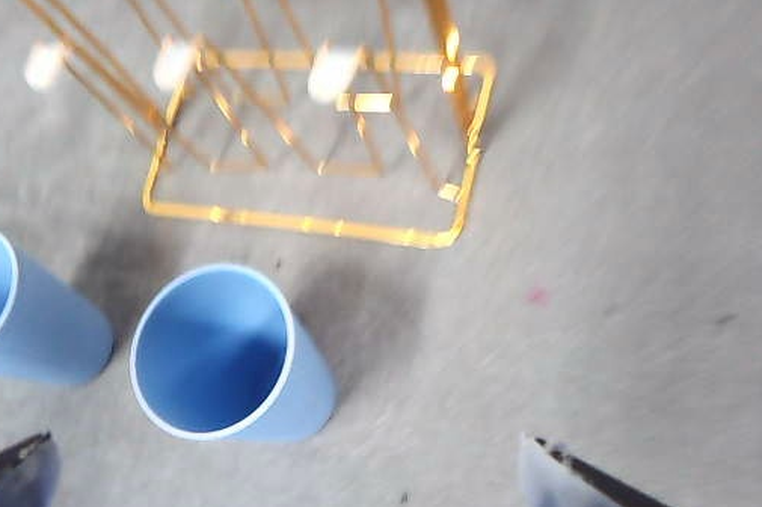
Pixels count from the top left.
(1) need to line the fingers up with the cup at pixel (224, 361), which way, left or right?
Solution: left
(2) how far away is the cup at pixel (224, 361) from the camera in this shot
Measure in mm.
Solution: 387 mm
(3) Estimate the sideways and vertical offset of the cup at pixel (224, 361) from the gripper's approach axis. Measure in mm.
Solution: left 45 mm, down 89 mm
